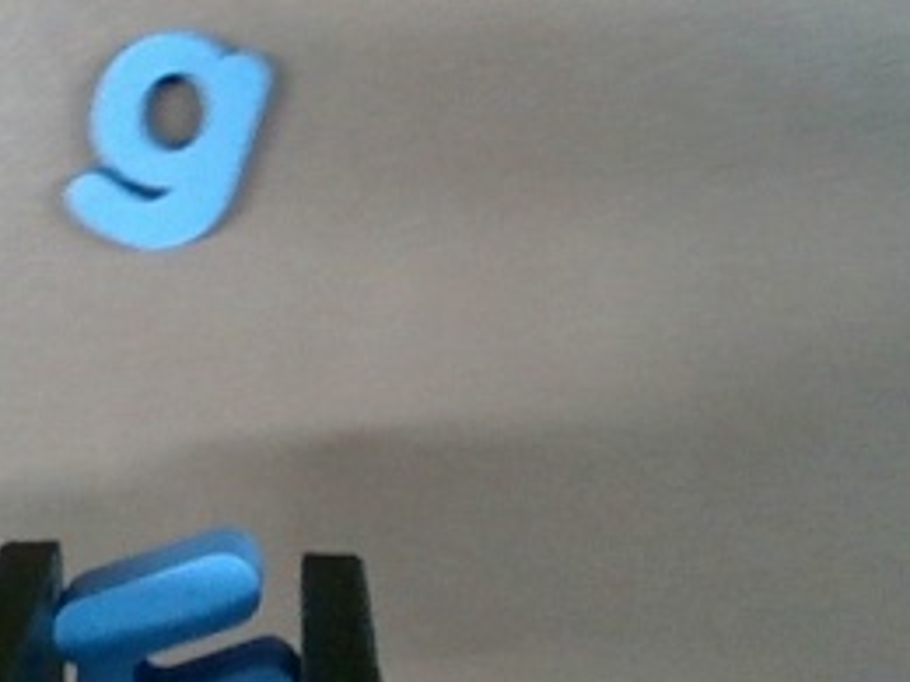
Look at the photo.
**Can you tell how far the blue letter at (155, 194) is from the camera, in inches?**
About 8.1 inches from the camera.

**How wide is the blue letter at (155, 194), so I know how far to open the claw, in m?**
It measures about 0.024 meters.

